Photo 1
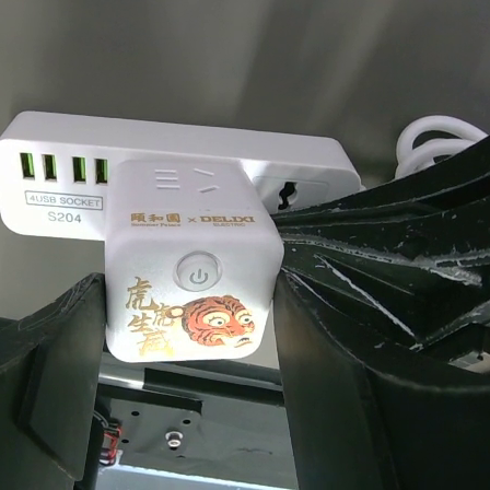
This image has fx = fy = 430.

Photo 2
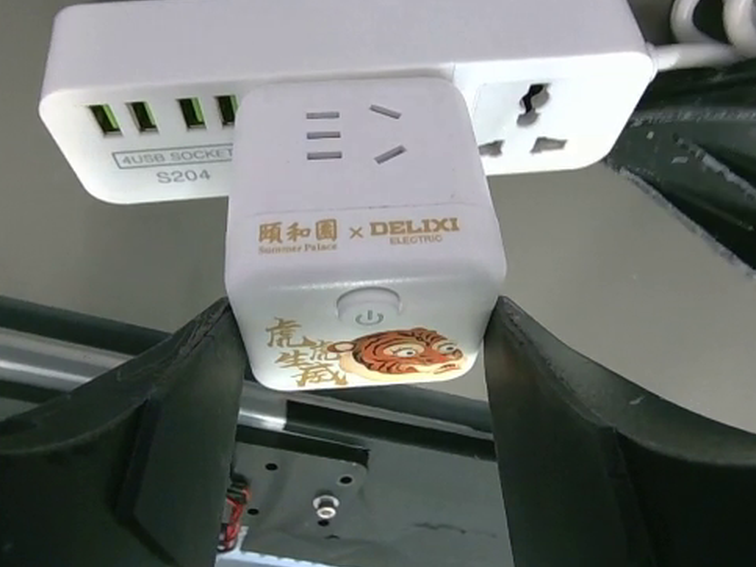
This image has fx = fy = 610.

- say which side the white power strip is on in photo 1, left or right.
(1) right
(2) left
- 2
